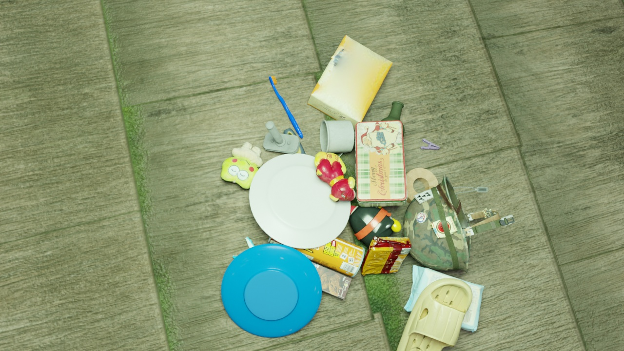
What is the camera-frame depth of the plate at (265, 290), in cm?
98.8
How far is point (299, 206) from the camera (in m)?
1.030
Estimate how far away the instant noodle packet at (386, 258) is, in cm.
103.9
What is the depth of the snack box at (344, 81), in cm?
114.3
